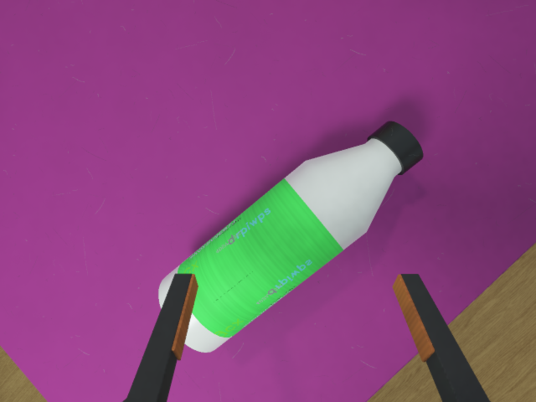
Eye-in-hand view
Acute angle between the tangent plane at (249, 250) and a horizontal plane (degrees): 15°
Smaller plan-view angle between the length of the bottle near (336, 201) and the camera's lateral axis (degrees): 39°
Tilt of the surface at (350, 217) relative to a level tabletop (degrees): 26°
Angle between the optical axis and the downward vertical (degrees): 7°
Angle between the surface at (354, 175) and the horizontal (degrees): 25°
